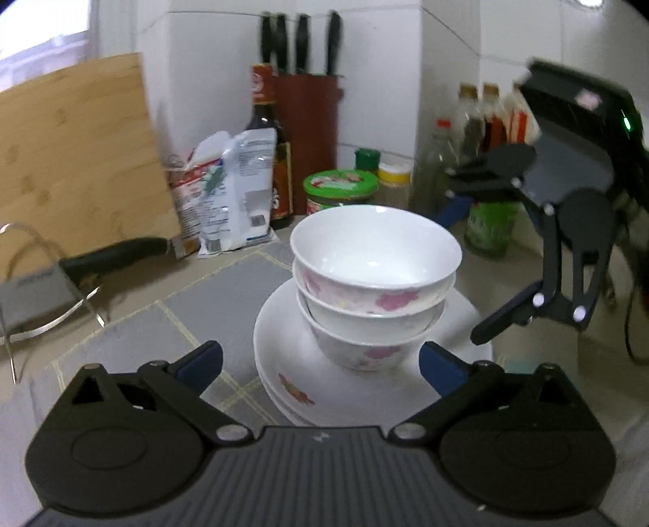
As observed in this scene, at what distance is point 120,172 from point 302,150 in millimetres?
246

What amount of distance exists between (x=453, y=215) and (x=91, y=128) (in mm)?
358

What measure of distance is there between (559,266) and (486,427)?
134 millimetres

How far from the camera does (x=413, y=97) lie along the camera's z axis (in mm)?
374

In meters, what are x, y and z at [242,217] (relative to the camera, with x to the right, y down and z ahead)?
(-0.096, -0.065, 0.353)

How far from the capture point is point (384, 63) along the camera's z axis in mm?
370

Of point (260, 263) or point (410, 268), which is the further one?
point (260, 263)

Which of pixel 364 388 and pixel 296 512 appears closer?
pixel 296 512

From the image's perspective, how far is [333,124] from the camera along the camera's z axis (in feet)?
1.411

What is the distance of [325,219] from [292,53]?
0.381 m

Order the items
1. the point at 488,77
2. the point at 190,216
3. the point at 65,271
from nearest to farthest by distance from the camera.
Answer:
1. the point at 65,271
2. the point at 190,216
3. the point at 488,77

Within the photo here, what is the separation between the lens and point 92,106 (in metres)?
0.210

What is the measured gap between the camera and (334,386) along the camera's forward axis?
198 mm

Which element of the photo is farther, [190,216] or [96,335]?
[190,216]

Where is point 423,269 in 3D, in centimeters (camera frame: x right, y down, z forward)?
(7.2, -0.1, 20.6)

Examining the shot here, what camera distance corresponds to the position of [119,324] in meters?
0.250

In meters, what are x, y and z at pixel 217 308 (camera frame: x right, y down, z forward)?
(-0.099, 0.035, 0.274)

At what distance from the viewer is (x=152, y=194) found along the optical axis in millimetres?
281

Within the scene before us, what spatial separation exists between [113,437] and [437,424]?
0.072 metres

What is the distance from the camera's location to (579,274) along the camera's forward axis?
12.0cm

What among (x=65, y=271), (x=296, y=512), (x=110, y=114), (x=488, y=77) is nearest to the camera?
(x=296, y=512)

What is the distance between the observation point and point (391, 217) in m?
0.219

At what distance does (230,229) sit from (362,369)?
0.237 m
